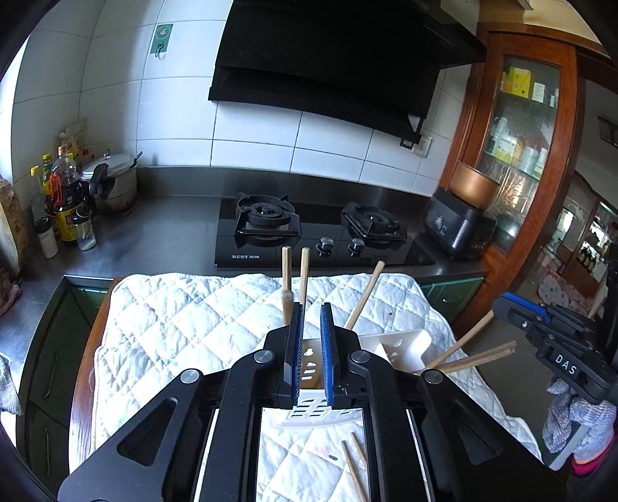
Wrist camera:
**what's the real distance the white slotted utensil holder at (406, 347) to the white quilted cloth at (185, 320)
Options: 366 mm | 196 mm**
366 mm

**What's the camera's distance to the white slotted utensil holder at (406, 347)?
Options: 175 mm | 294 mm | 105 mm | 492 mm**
294 mm

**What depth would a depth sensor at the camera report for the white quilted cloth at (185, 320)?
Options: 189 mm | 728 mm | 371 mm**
371 mm

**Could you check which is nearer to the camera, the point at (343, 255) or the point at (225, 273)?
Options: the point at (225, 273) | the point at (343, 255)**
the point at (225, 273)

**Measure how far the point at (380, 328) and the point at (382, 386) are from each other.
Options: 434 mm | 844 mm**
434 mm

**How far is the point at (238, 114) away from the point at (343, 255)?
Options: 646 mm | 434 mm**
646 mm

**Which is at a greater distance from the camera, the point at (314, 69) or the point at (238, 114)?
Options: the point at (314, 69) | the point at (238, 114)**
the point at (238, 114)

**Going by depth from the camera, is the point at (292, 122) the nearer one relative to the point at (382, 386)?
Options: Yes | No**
No

